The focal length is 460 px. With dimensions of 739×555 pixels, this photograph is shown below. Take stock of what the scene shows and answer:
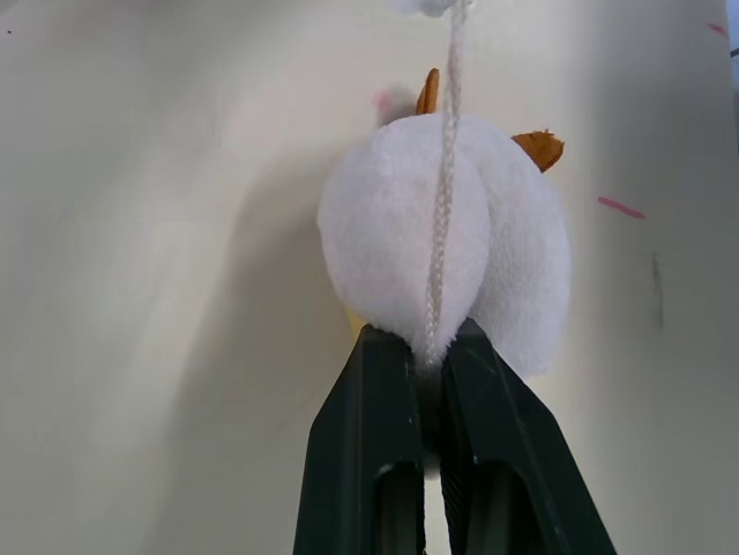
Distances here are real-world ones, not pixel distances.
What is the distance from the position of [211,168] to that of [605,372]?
133mm

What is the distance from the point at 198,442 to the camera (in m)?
0.12

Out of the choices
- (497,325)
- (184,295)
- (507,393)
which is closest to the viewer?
(507,393)

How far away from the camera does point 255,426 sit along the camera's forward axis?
11.7 cm

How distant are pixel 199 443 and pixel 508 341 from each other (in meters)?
0.08

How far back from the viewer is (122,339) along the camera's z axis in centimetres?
12.0

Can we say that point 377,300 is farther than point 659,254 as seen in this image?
No

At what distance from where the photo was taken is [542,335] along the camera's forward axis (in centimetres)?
9.8

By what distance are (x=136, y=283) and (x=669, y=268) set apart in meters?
0.17

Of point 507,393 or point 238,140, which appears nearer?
point 507,393

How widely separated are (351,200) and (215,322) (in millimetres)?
63

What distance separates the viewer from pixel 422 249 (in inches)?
3.06

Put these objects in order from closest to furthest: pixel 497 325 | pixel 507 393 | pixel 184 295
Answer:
pixel 507 393 → pixel 497 325 → pixel 184 295

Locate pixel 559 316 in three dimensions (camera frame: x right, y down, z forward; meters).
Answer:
(0.042, 0.009, 0.100)

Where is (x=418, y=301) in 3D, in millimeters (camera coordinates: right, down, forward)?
(8, 4, 75)

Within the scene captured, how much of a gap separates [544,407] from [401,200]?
4.1 centimetres

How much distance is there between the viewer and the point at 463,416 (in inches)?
2.45

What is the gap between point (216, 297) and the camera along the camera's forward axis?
0.418 ft

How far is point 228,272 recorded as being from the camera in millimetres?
130

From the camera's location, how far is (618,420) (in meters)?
0.13

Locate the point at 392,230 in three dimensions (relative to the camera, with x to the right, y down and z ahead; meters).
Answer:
(0.004, -0.008, 0.078)

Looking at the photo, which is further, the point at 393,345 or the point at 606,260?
the point at 606,260

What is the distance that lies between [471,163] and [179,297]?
0.282ft
